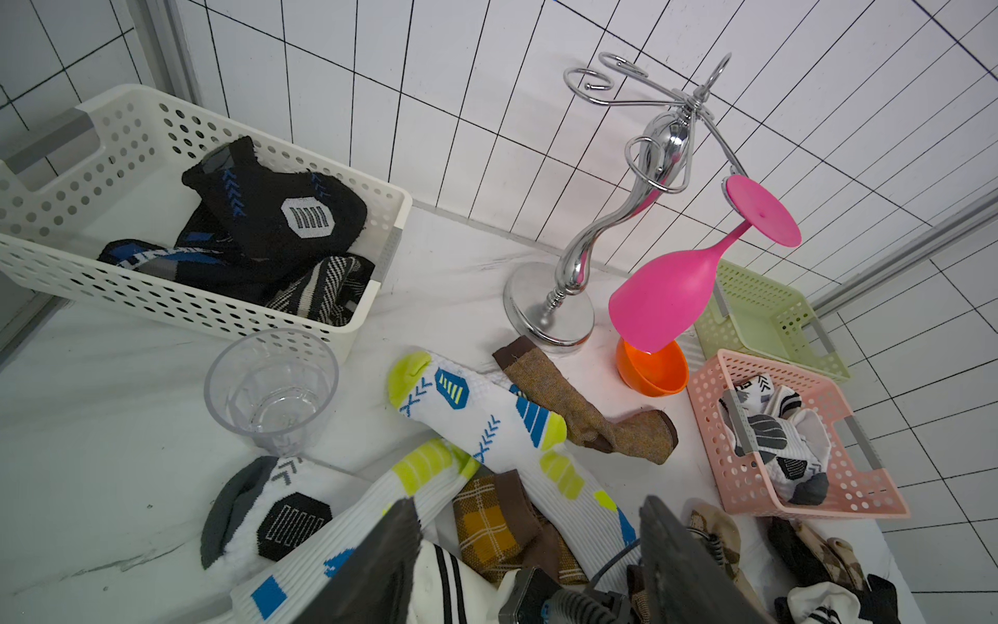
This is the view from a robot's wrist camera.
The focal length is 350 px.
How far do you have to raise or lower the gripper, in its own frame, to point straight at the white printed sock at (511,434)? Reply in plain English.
In the tool frame, the vertical correction needed to align with the white printed sock at (511,434) is 19.6 centimetres down.
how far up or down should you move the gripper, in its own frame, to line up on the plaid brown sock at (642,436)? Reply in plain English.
In the gripper's own frame, the vertical correction needed to align with the plaid brown sock at (642,436) is 24.5 centimetres down.
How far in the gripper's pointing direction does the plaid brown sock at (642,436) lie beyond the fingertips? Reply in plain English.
27.0 centimetres or so.
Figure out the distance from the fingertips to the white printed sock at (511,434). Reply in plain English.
About 29.7 centimetres from the white printed sock at (511,434).
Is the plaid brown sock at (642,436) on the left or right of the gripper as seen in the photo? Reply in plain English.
Right, judging by the image.
